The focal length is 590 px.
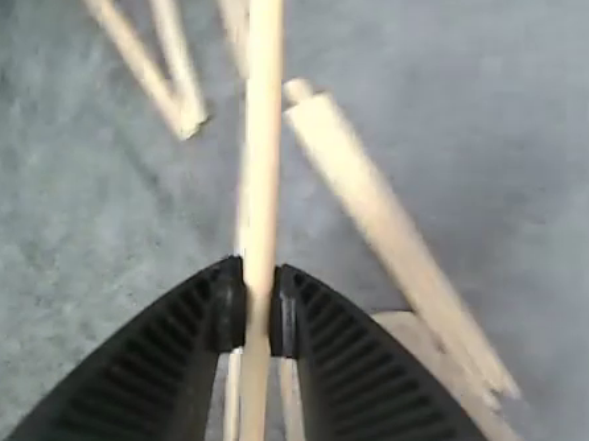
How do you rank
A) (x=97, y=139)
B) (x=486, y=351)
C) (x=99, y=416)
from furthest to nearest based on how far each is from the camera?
1. (x=486, y=351)
2. (x=97, y=139)
3. (x=99, y=416)

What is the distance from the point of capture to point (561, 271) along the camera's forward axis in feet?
0.936

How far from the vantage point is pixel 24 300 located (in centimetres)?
24.0

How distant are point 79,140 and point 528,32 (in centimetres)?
18.3

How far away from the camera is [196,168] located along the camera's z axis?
233 millimetres

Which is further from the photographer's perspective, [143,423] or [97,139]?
[97,139]

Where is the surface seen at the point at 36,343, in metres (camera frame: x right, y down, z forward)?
(-0.104, 0.050, 0.247)

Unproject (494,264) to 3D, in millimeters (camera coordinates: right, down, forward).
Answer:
(92, 20, 276)

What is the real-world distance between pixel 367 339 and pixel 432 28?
161mm

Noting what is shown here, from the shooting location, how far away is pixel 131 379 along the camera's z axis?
9.7cm

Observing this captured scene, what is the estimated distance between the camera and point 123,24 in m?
0.209

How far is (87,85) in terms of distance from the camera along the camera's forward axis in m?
0.214

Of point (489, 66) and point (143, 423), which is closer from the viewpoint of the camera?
point (143, 423)

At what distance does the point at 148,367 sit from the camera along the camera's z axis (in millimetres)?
100

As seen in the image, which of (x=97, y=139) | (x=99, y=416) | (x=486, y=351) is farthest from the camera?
(x=486, y=351)

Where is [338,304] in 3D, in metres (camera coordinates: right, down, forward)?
(0.009, 0.017, 0.120)

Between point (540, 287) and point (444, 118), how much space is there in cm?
10.2

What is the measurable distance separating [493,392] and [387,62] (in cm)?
17.7

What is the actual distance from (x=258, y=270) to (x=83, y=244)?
130 mm

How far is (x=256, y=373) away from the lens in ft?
0.456

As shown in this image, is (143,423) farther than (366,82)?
No

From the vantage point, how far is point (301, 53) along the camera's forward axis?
22.4 centimetres

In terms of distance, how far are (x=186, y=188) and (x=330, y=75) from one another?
0.072 m
